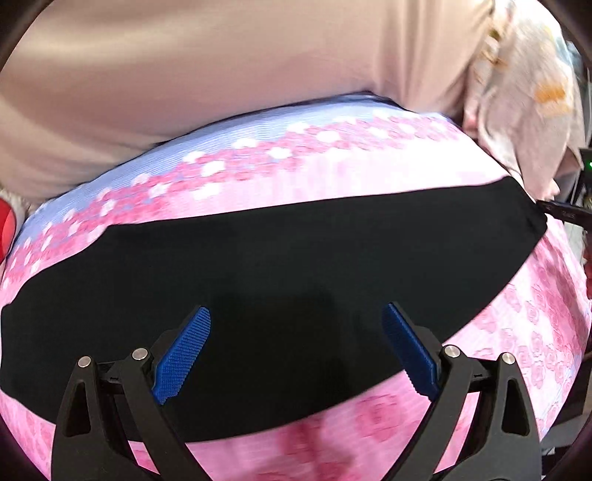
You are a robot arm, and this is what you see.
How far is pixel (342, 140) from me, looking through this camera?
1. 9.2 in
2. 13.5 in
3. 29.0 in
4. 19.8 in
2
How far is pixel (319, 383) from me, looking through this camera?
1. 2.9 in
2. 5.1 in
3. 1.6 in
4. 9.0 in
2
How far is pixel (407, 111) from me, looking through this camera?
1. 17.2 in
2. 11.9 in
1
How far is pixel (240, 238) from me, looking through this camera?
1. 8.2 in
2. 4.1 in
1
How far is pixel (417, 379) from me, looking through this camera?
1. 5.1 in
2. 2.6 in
2
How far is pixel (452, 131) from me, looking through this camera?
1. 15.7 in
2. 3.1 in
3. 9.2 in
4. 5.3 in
1
